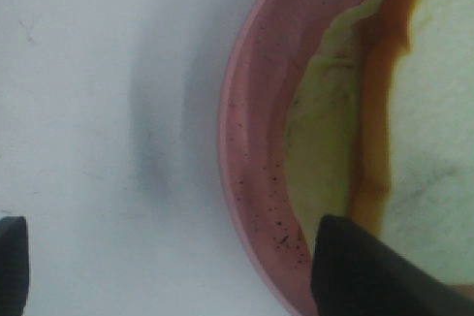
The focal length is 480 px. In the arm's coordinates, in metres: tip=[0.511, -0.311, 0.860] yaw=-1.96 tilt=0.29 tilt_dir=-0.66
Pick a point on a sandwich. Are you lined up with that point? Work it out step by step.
Sandwich: pixel (416, 115)
Spot straight below the gripper: (148, 168)
Error right in the picture ≈ 0.102 m
Error up in the picture ≈ 0.030 m
Picture right, in the arm's axes = (cos(yaw), sin(yaw)) = (cos(-1.96), sin(-1.96)) = (-0.379, -0.925)
Picture up, in the arm's axes = (-sin(yaw), cos(yaw)) = (0.925, -0.379)
Move = error right × picture right + error up × picture up = 0.102 × (-0.379, -0.925) + 0.030 × (0.925, -0.379) = (-0.011, -0.106) m
Goal = tip + move = (0.511, -0.311) + (-0.011, -0.106) = (0.500, -0.417) m
Length of the move = √((-0.011)² + (-0.106)²) = 0.107 m
Lined up (within 0.02 m)? 0.107 ≥ 0.02, so no
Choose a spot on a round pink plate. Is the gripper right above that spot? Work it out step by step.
Round pink plate: pixel (251, 135)
Spot straight below the gripper: (148, 168)
Error right in the picture ≈ 0.048 m
Error up in the picture ≈ 0.018 m
Picture right, in the arm's axes = (cos(yaw), sin(yaw)) = (cos(-1.96), sin(-1.96)) = (-0.379, -0.925)
Picture up, in the arm's axes = (-sin(yaw), cos(yaw)) = (0.925, -0.379)
Move = error right × picture right + error up × picture up = 0.048 × (-0.379, -0.925) + 0.018 × (0.925, -0.379) = (-0.002, -0.051) m
Goal = tip + move = (0.511, -0.311) + (-0.002, -0.051) = (0.509, -0.362) m
Length of the move = √((-0.002)² + (-0.051)²) = 0.051 m
Lined up (within 0.02 m)? 0.051 ≥ 0.02, so no
